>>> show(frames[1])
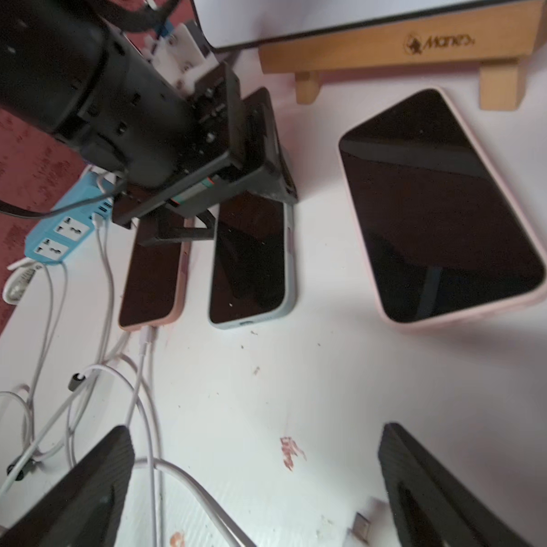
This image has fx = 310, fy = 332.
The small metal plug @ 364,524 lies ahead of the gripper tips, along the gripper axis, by 16 mm.
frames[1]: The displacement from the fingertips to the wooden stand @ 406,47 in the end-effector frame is 85 mm right, 115 mm up and 143 mm forward.
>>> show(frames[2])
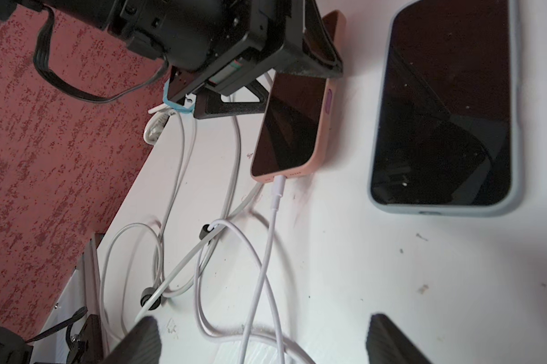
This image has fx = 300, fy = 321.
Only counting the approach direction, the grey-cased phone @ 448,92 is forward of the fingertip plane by 109 mm.
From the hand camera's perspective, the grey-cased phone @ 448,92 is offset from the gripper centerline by 45 mm up.
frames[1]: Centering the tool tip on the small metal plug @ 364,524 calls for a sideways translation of 51 mm right.
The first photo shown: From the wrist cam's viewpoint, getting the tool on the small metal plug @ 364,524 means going down.
